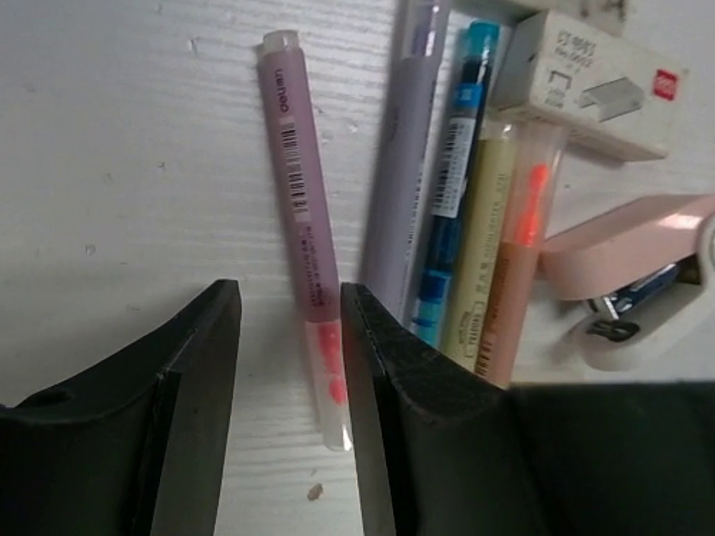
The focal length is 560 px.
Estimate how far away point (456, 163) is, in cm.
16.5
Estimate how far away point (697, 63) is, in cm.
19.1
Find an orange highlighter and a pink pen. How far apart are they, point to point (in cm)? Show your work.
Orange highlighter: at (542, 142), depth ≈ 17.1 cm
Pink pen: at (282, 63), depth ≈ 15.4 cm
Gap in the image plane ≈ 8.1 cm
Depth gap = 17.1 − 15.4 = 1.7 cm
Straight-line distance = √(gap in the image plane² + depth gap²) = √(8.1² + 1.7²) = 8.3 cm
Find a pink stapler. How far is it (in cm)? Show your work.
Position in the image: (657, 260)
Edges: (631, 203), (689, 329)
Apparent size = √((689 − 631)² + (329 − 203)²) = 139 px
Real size ≈ 4.2 cm
Distance from the camera = focal length × real size ÷ apparent size = 560 × 4.2 ÷ 139 = 16.9 cm
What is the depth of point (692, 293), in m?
0.168
